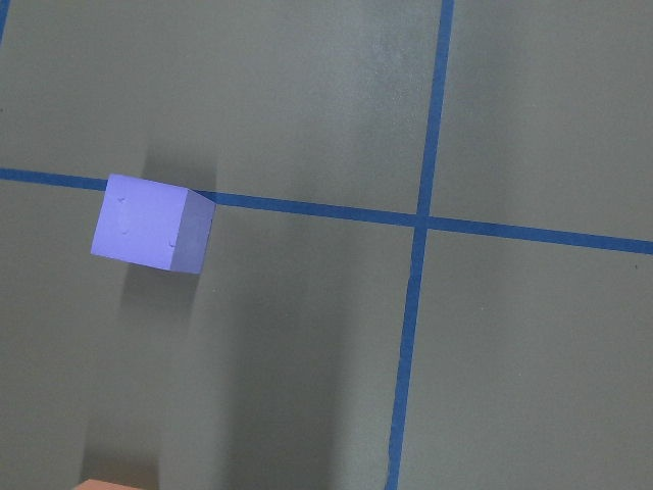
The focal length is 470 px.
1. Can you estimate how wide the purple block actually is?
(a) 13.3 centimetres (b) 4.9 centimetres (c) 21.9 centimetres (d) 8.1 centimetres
(d) 8.1 centimetres
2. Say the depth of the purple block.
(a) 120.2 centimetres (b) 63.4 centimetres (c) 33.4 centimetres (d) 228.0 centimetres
(c) 33.4 centimetres
